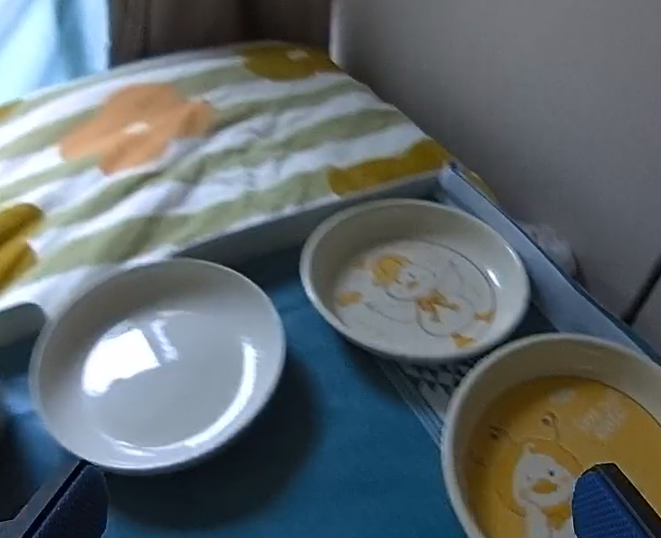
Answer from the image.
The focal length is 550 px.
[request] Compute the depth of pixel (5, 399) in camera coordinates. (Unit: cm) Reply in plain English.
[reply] Relative to the camera, pixel (5, 399) sits at a depth of 36.6cm.
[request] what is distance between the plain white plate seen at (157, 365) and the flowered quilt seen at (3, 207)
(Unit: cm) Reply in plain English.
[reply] Measured in 3D, the distance from the plain white plate seen at (157, 365) to the flowered quilt seen at (3, 207) is 63.6cm.
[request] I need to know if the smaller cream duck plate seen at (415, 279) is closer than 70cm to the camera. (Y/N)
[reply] Y.
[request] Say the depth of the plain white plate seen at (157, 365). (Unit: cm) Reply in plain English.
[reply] The photo places the plain white plate seen at (157, 365) at a depth of 39.0cm.
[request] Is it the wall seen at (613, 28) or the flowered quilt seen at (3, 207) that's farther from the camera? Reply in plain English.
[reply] In this photo, of the wall seen at (613, 28) and the flowered quilt seen at (3, 207), the more distant one is the flowered quilt.
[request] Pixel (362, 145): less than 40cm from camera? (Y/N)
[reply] N.
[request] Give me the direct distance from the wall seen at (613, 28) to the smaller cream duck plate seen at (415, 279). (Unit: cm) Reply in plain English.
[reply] The distance from the wall seen at (613, 28) to the smaller cream duck plate seen at (415, 279) is 53.6cm.
